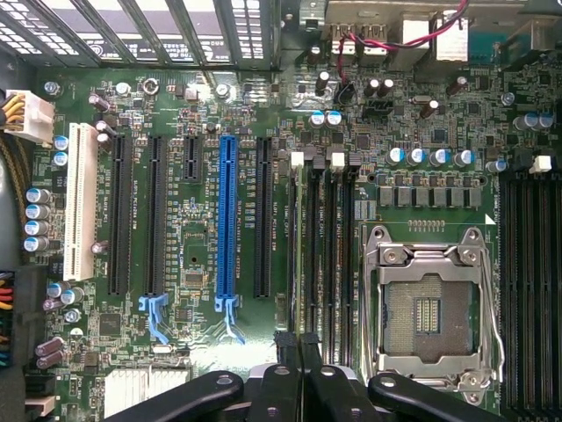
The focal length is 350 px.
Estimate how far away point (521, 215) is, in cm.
20.3
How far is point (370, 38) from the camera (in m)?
0.193
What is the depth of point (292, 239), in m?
0.202
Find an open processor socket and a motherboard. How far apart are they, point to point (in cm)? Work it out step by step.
Open processor socket: at (428, 307), depth ~ 19.9 cm
Motherboard: at (198, 255), depth ~ 20.1 cm
Difference across the image ~ 13.7 cm
Depth difference = 20.1 - 19.9 = 0.2 cm
Straight-line distance = sqrt(difference across the image**2 + depth difference**2) = sqrt(13.7**2 + 0.2**2) = 13.7 cm
